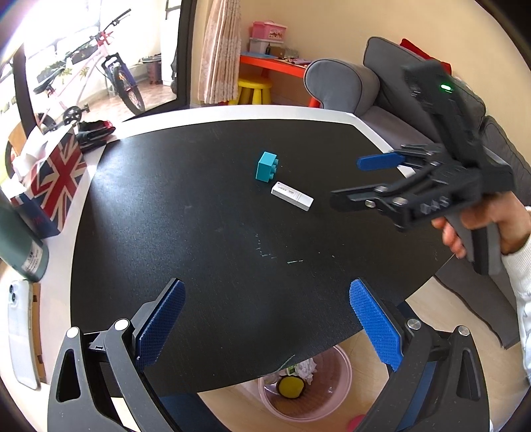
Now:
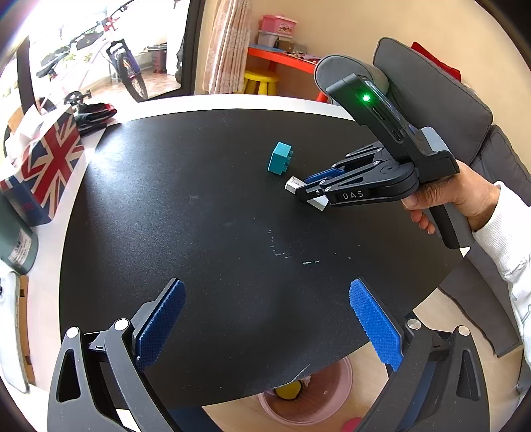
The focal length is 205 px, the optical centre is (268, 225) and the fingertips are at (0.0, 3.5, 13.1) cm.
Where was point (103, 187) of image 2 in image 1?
[107, 201]
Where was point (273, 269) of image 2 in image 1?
[261, 268]
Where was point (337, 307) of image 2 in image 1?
[320, 301]
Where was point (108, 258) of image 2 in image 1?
[113, 264]
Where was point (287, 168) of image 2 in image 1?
[273, 175]
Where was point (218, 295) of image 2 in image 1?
[211, 292]
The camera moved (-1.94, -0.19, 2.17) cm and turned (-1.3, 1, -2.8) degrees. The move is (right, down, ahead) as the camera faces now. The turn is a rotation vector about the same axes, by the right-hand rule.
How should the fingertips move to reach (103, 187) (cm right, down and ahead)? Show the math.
Same point in image 1: (107, 201)
Lens distortion: too large to triangulate
Estimated depth ≈ 20.1 cm
Right of the camera ≈ -21.7 cm
Down from the camera ≈ -5.0 cm
From the fingertips = (right, down, depth) - fingertips = (-21.7, -5.0, 20.1) - (0.0, 3.5, 13.1) = (-21.7, -8.5, 7.0) cm
If I closed now, would that point be between the fingertips? no
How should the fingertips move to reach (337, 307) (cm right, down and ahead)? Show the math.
Same point in image 1: (320, 301)
Lens distortion: too large to triangulate
Estimated depth ≈ 18.1 cm
Right of the camera ≈ 6.8 cm
Down from the camera ≈ 8.1 cm
From the fingertips = (right, down, depth) - fingertips = (6.8, 8.1, 18.1) - (0.0, 3.5, 13.1) = (6.8, 4.6, 5.0) cm
If I closed now, would that point be between the fingertips? no
